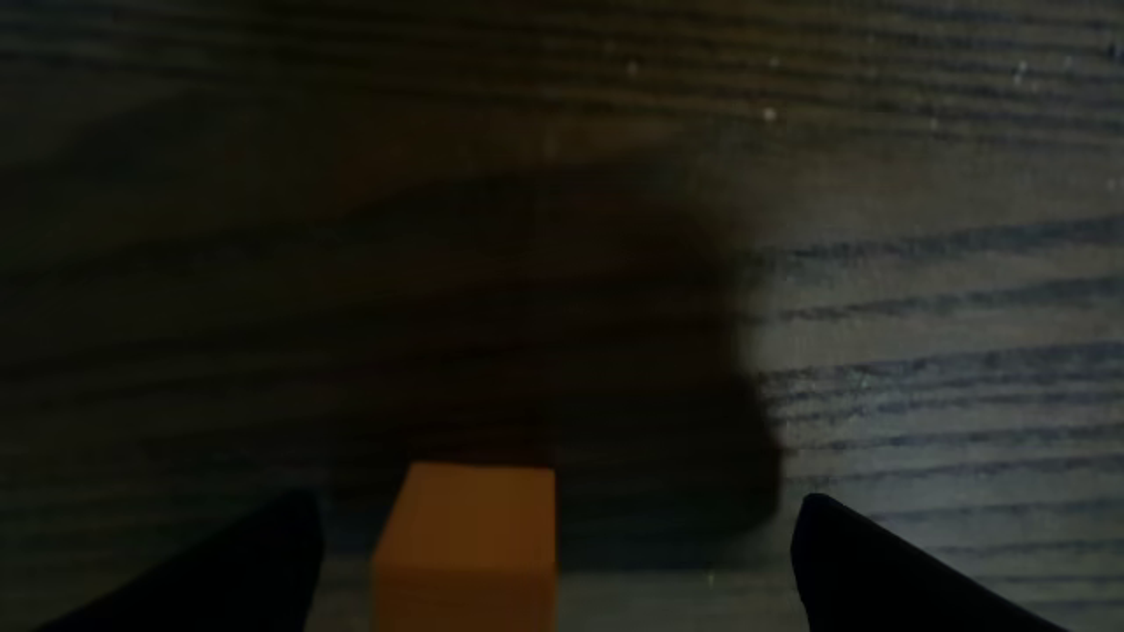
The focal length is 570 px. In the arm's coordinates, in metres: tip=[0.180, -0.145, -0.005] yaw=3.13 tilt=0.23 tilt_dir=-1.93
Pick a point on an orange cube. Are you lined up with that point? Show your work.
Orange cube: pixel (468, 545)
Spot straight below the gripper: (551, 527)
Gap right in the image ≈ -0.012 m
Gap up in the image ≈ 0.005 m (measured parallel to the ground, though from here the point appears below the landing spot)
Image right, in the arm's axes = (cos(yaw), sin(yaw)) = (cos(3.13), sin(3.13)) = (-1.000, 0.012)
Image up, in the arm's axes = (-sin(yaw), cos(yaw)) = (-0.012, -1.000)
Move = gap right × image right + gap up × image up = -0.012 × (-1.000, 0.012) + 0.005 × (-0.012, -1.000) = (0.012, -0.005) m
Target = tip + move = (0.180, -0.145) + (0.012, -0.005) = (0.192, -0.150) m
Length of the move = √(0.012² + (-0.005)²) = 0.013 m
Lined up (within 0.02 m)? 0.013 < 0.02, so yes
